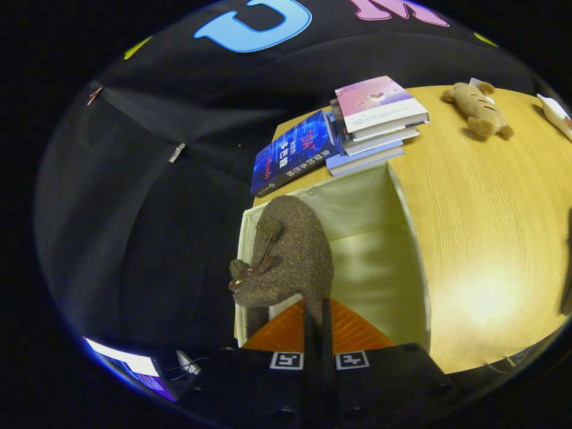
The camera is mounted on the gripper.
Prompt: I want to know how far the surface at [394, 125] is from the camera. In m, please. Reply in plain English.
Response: The surface at [394, 125] sits about 0.278 m away.

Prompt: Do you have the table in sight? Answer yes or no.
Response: Yes.

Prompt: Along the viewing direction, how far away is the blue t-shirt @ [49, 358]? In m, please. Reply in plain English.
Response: I can't tell, because I don't see any blue t-shirt.

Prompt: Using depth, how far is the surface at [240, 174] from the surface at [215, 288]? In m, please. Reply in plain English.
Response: Looks like 0.623 m.

